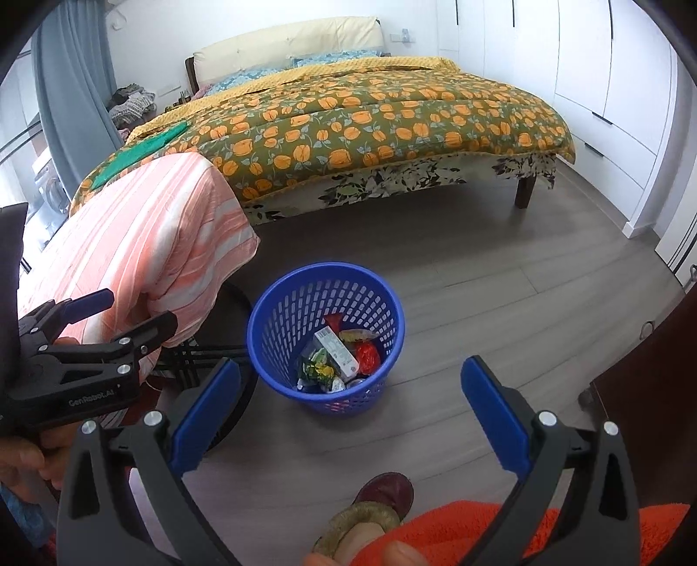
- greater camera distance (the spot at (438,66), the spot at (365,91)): spot at (438,66)
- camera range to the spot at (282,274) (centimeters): 81.7
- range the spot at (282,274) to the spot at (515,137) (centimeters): 83.3
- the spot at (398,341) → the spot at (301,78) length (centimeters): 126.3
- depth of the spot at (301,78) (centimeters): 97.0
